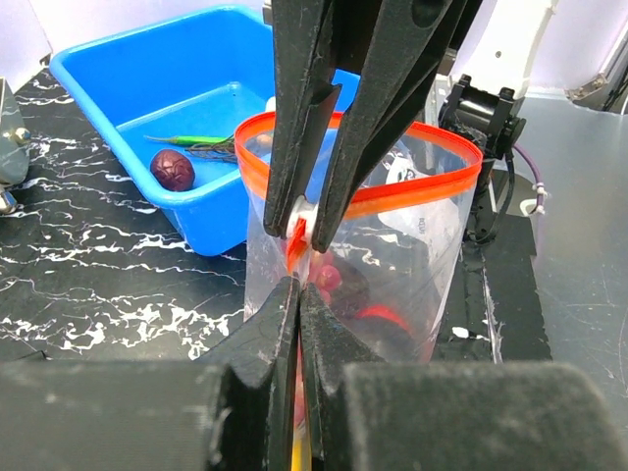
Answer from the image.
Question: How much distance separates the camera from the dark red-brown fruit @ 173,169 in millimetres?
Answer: 521

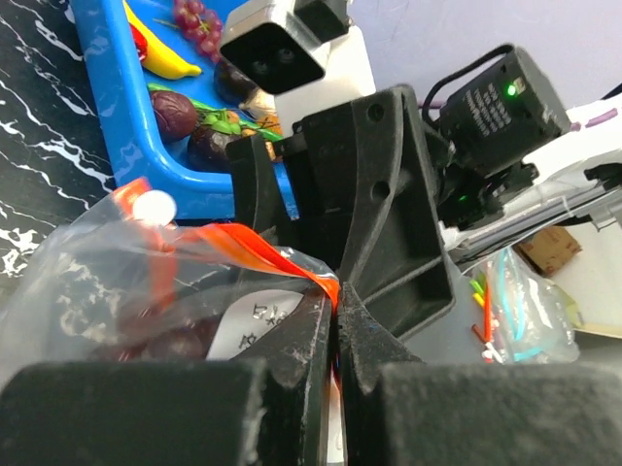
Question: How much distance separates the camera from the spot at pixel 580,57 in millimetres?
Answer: 627

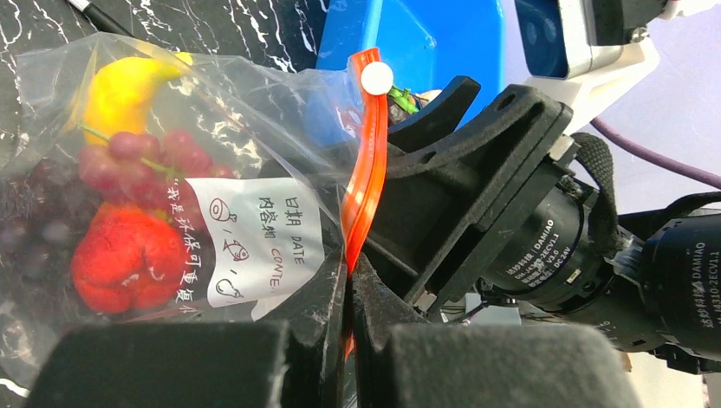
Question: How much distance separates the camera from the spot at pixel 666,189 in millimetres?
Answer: 645

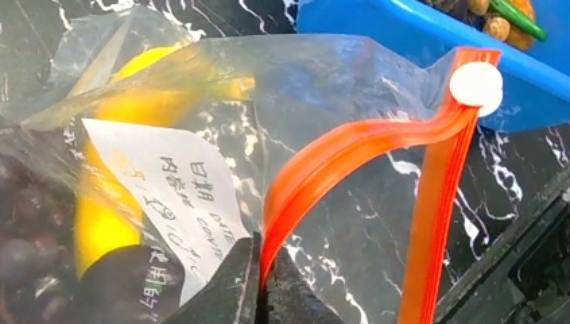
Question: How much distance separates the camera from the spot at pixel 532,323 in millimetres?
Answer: 516

